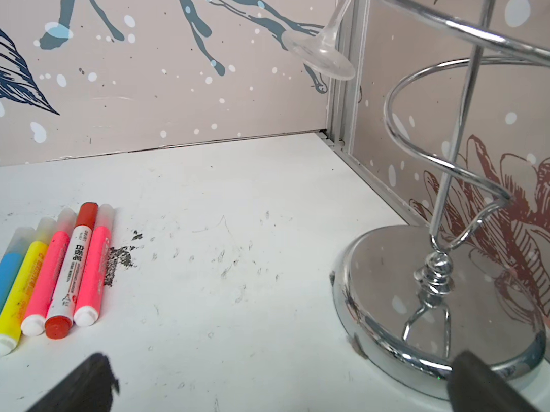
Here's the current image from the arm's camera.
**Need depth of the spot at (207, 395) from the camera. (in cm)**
21.9cm

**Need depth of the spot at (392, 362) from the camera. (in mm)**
227mm

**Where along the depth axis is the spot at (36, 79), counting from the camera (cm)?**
44.7cm

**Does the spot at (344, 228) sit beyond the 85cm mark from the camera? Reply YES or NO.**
NO

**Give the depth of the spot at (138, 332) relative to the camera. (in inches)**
10.0in

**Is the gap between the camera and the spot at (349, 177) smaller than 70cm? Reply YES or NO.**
YES

